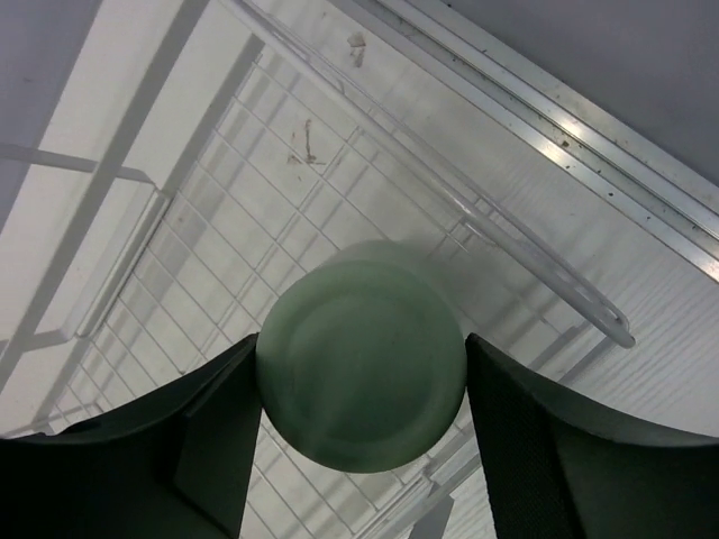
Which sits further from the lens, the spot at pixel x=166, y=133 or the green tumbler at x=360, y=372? the spot at pixel x=166, y=133
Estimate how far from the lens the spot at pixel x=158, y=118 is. about 37.5 centimetres
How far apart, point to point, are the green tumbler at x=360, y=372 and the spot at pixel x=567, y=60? about 24.1 centimetres
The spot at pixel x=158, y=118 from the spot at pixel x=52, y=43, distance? about 15.9 centimetres
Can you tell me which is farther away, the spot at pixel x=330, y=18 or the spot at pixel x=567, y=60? the spot at pixel x=330, y=18
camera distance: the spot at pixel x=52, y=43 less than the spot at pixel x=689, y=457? no
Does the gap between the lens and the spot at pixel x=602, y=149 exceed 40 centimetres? no
